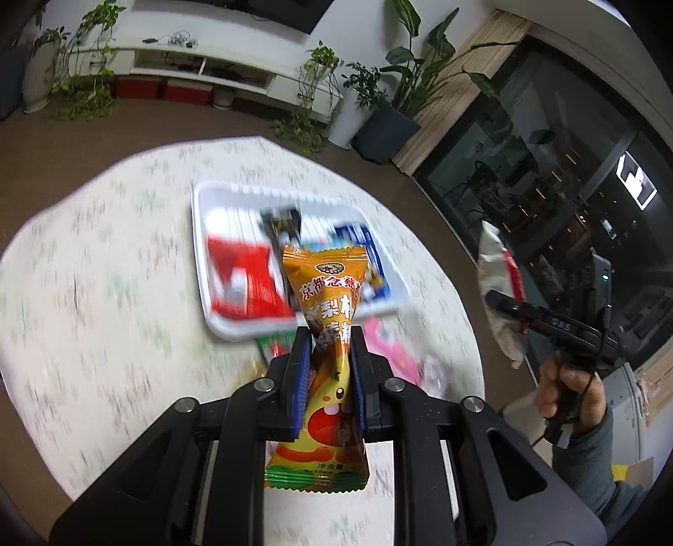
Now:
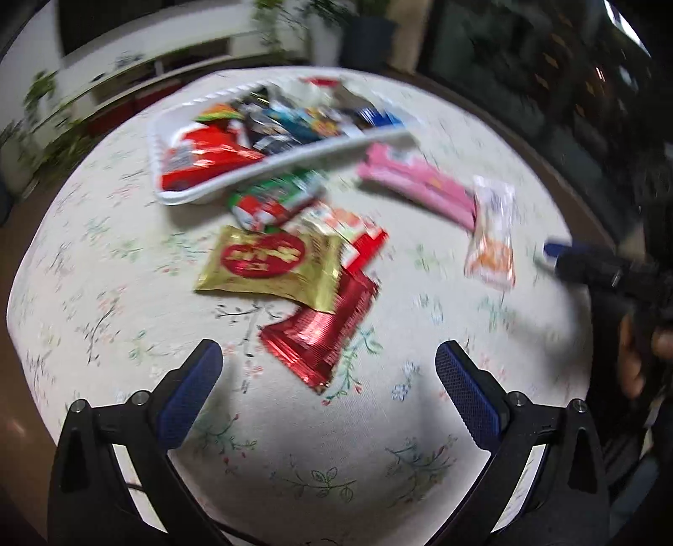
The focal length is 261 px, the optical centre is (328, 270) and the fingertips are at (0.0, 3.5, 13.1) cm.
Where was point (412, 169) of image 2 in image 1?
[390, 349]
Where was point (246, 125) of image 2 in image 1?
[281, 265]
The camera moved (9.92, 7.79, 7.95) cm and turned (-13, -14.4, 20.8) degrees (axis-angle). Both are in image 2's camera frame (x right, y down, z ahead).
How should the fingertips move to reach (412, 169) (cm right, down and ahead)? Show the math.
In image 1: (390, 349)
Lens distortion: too large to triangulate
Depth ≈ 23.5 cm
Right of the camera ≈ 8.3 cm
Down from the camera ≈ -10.0 cm
From the fingertips = (right, down, depth) - fingertips = (8.3, -10.0, 23.5) - (0.0, 3.5, 13.1) = (8.3, -13.5, 10.4) cm
Would the fingertips close on that exact spot? no
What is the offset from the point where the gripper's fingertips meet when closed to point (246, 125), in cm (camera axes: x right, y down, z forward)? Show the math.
In image 1: (281, 265)
Lens distortion: too large to triangulate
Depth ≈ 25.1 cm
Right of the camera ≈ -9.2 cm
Down from the camera ≈ -16.3 cm
From the fingertips = (right, down, depth) - fingertips = (-9.2, -16.3, 25.1) - (0.0, 3.5, 13.1) = (-9.2, -19.8, 12.0) cm
Would the fingertips close on that exact spot? no
